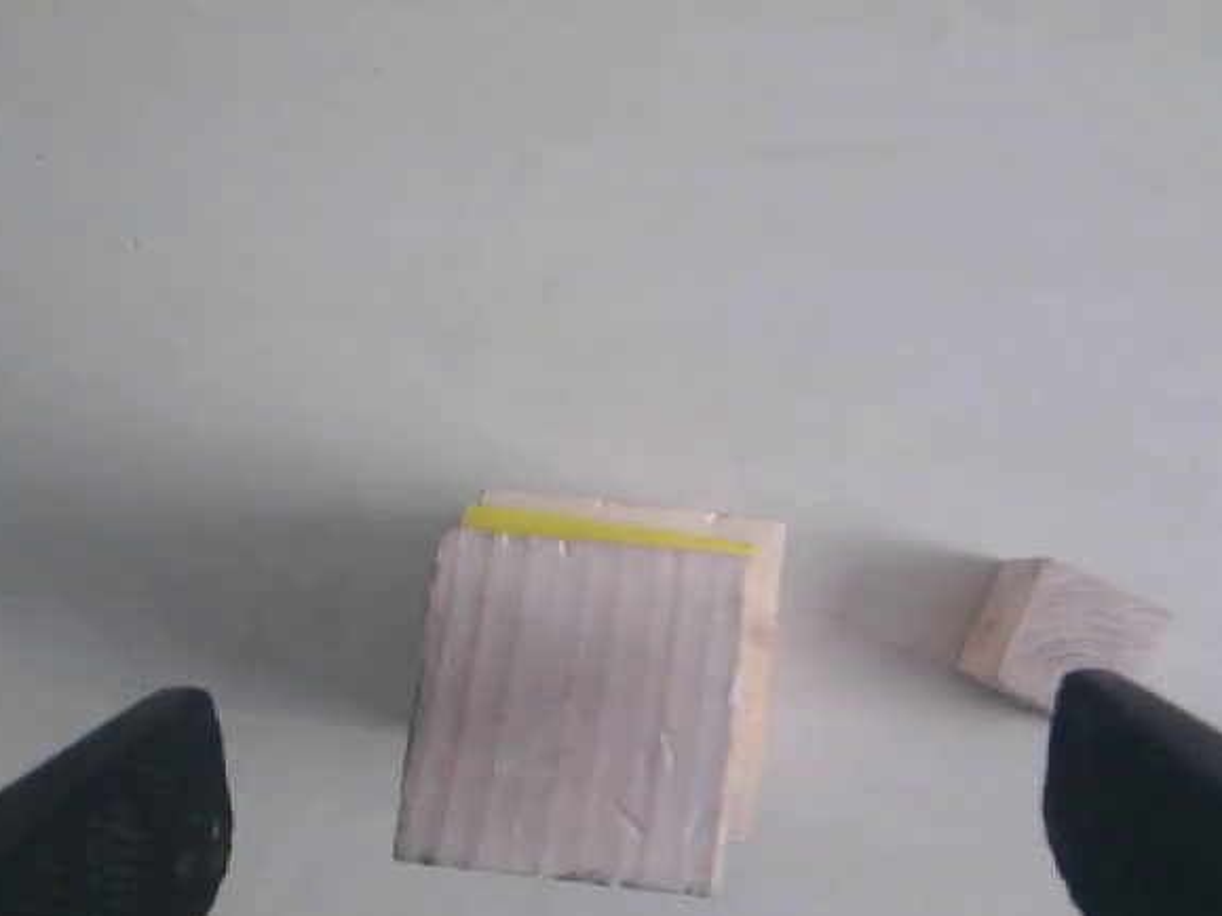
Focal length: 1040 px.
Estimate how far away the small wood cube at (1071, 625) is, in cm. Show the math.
True span ≈ 4.0 cm
Edge pixels: (1034, 706), (1092, 580)
Span in the image = √((1092 − 1034)² + (706 − 580)²) = 139 px
Depth = focal length × true span ÷ span in the image = 1040 × 4.0 ÷ 139 = 29.9 cm
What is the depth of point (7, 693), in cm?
35.2
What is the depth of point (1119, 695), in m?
0.11
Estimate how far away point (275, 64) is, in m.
0.37
